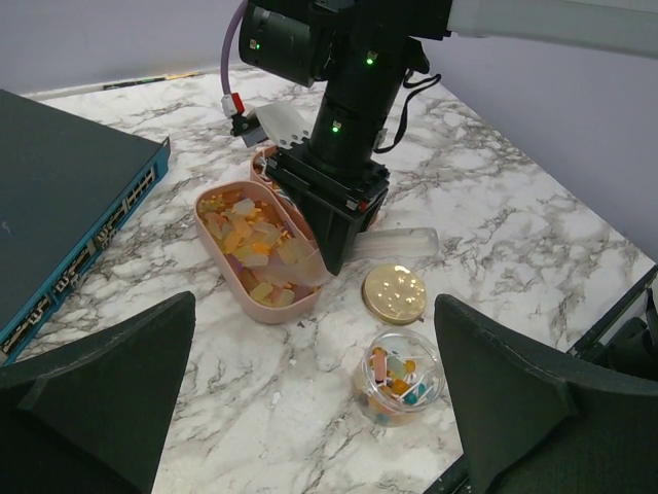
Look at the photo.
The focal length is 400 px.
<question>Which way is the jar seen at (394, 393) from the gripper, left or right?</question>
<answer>right</answer>
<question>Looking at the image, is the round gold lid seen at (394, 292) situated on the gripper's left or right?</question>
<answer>right</answer>
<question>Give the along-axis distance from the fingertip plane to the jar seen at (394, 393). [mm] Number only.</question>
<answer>71</answer>
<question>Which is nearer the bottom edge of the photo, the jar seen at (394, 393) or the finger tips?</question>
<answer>the jar seen at (394, 393)</answer>
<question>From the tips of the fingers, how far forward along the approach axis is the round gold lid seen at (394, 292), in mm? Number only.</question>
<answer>205</answer>
